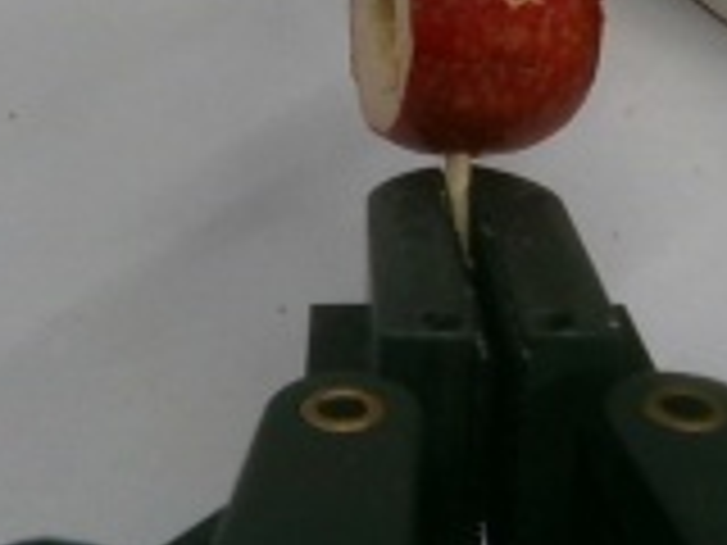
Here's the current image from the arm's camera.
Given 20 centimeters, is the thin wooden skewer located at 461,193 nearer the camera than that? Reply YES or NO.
YES

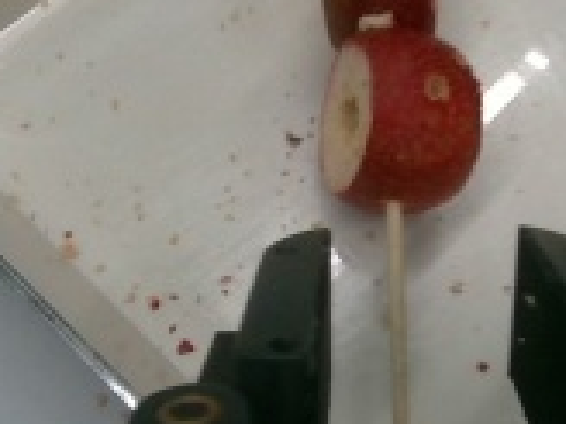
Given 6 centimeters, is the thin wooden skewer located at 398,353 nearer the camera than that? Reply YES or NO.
NO

